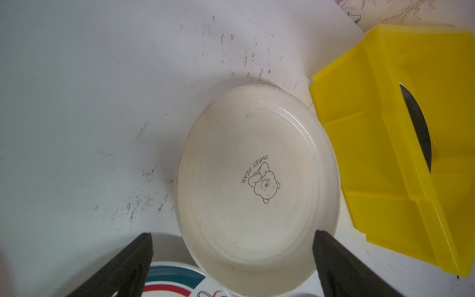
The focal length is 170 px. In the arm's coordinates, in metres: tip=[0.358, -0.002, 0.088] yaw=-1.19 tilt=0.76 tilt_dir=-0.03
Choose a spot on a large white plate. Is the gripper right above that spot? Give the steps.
Large white plate: at (258, 182)
Going straight down, the gripper lands at: (203, 218)
Error right in the picture ≈ 0.064 m
Error up in the picture ≈ 0.034 m
Picture right, in the arm's axes = (cos(yaw), sin(yaw)) = (cos(-1.19), sin(-1.19)) = (0.372, -0.928)
Picture up, in the arm's axes = (-sin(yaw), cos(yaw)) = (0.928, 0.372)
Move = error right × picture right + error up × picture up = 0.064 × (0.372, -0.928) + 0.034 × (0.928, 0.372) = (0.055, -0.047) m
Goal = tip + move = (0.358, -0.002) + (0.055, -0.047) = (0.413, -0.049) m
Length of the move = √(0.055² + (-0.047)²) = 0.072 m
Lined up (within 0.02 m)? 0.072 ≥ 0.02, so no
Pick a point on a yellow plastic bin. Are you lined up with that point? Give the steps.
Yellow plastic bin: at (411, 206)
Going straight down, the gripper lands at: (203, 218)
Error right in the picture ≈ 0.199 m
Error up in the picture ≈ 0.010 m
Picture right, in the arm's axes = (cos(yaw), sin(yaw)) = (cos(-1.19), sin(-1.19)) = (0.372, -0.928)
Picture up, in the arm's axes = (-sin(yaw), cos(yaw)) = (0.928, 0.372)
Move = error right × picture right + error up × picture up = 0.199 × (0.372, -0.928) + 0.010 × (0.928, 0.372) = (0.083, -0.181) m
Goal = tip + move = (0.358, -0.002) + (0.083, -0.181) = (0.441, -0.183) m
Length of the move = √(0.083² + (-0.181)²) = 0.199 m
Lined up (within 0.02 m)? 0.199 ≥ 0.02, so no
